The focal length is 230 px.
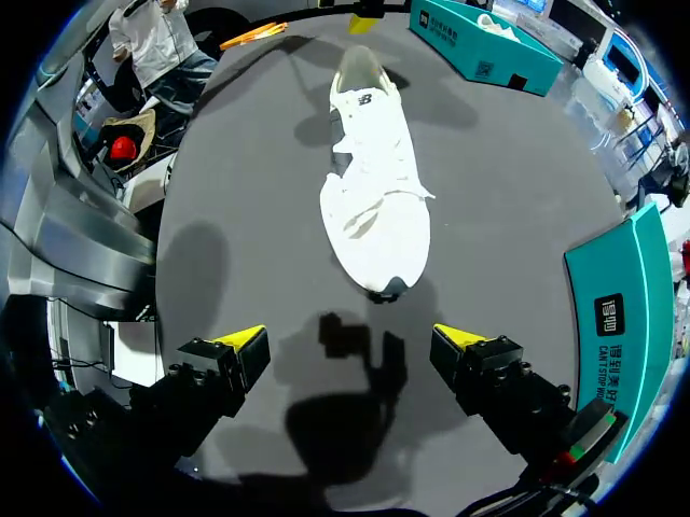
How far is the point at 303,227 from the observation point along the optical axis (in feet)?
0.865

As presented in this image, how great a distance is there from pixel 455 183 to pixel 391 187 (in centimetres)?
13.6

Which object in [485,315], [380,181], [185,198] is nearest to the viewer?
[380,181]

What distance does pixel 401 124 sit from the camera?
7.91 inches

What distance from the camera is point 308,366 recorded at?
0.709ft

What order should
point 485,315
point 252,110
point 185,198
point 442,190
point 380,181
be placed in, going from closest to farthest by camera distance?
point 380,181 < point 485,315 < point 442,190 < point 185,198 < point 252,110

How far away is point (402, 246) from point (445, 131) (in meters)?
0.236

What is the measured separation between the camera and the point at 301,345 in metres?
0.224

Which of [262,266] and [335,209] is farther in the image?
[262,266]

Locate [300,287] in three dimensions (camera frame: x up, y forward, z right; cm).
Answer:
(-4.3, 24.3, -5.4)

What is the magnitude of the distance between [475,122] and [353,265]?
0.334 metres

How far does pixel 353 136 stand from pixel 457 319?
0.716 feet

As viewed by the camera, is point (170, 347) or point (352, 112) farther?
point (170, 347)

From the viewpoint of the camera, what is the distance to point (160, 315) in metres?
0.237

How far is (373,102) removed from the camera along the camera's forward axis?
0.649 ft

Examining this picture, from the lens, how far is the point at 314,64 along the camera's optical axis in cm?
38.4

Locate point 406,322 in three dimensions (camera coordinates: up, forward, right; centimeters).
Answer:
(-7.8, 22.5, 6.0)

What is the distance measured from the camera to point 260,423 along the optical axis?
0.637 ft

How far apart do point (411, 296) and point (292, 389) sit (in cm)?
16.5

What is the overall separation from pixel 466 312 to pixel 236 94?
0.572 metres

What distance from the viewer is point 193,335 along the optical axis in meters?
0.229

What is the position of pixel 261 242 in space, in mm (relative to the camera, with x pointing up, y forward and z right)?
(6, 261, -106)
